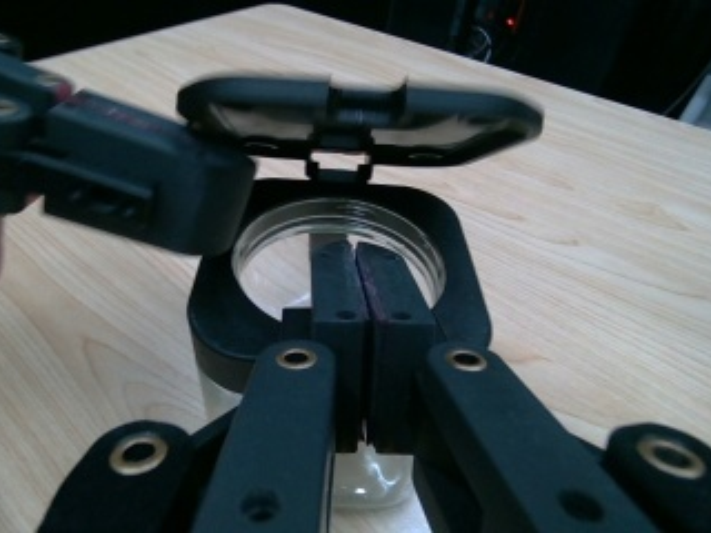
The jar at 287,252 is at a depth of 15 centimetres.
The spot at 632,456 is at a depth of 6 centimetres.
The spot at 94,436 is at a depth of 17 centimetres.
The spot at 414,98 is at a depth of 8 centimetres.
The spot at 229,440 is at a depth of 5 centimetres.
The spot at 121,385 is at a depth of 18 centimetres.
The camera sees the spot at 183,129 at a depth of 10 centimetres.
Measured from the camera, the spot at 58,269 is 23 centimetres away.
